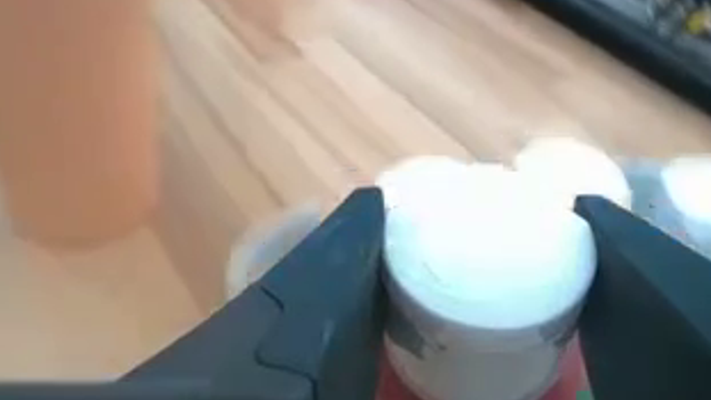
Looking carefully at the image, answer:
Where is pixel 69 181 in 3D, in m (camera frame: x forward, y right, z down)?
(0.276, -0.101, -0.007)

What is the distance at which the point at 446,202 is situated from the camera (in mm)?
97

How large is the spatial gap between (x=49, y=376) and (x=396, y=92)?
0.21 meters

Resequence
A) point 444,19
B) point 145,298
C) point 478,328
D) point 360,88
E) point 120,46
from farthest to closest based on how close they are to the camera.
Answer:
point 444,19, point 360,88, point 145,298, point 120,46, point 478,328

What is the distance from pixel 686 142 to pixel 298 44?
0.22 m

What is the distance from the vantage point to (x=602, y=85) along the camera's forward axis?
399 millimetres

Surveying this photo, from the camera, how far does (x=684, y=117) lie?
1.242 ft

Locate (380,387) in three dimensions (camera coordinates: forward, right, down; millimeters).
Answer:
(102, 4, 25)

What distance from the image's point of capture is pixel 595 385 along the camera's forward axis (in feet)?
0.31

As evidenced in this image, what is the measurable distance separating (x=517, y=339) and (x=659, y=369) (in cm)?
1.7

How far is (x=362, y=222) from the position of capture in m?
0.09

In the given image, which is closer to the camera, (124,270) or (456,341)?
(456,341)

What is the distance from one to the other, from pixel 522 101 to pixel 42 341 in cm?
24.8

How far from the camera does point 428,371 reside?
94 millimetres

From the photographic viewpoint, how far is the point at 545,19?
0.45m

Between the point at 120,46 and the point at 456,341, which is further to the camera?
the point at 120,46

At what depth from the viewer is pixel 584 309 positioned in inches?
3.77

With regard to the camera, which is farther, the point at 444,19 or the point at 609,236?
the point at 444,19

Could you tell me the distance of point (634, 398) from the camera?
8.2 centimetres

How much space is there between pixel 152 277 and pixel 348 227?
21.1 cm

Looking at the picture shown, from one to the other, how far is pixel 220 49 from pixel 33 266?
0.17 metres

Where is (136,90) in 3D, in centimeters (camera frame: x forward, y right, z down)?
(26.9, -7.7, -3.9)

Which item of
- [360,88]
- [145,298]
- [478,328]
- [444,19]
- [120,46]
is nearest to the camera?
[478,328]
